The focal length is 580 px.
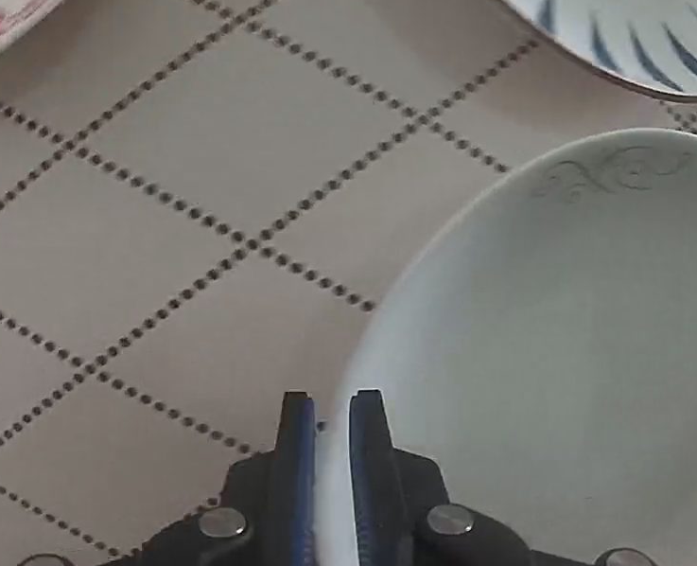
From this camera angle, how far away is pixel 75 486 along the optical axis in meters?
0.150

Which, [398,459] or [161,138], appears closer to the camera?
[398,459]

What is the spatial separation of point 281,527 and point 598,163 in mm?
103

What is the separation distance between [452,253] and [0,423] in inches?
5.31

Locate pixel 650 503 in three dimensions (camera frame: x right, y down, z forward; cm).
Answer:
(9.9, 7.3, 16.2)

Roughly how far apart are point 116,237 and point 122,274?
1.0 cm

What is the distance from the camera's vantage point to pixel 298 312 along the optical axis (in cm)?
15.5

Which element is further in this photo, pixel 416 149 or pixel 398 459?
pixel 416 149

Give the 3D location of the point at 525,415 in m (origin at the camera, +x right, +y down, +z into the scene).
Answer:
(0.049, 0.037, 0.152)

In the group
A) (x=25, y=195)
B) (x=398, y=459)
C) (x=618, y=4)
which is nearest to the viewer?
(x=398, y=459)

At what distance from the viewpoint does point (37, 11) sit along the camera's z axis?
11.5 centimetres

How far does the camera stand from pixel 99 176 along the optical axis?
143 mm

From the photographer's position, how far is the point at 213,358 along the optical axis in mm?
153

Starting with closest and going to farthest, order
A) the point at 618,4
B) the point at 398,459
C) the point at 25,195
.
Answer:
the point at 398,459, the point at 25,195, the point at 618,4

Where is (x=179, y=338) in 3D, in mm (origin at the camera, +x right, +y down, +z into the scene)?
(-45, 15, 151)

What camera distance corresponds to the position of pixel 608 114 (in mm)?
164

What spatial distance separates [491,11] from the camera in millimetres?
156

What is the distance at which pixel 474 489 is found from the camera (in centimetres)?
14.9

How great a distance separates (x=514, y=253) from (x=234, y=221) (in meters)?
0.072

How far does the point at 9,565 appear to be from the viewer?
14.9 cm

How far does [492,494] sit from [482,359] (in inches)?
1.64

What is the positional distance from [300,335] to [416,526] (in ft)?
0.282
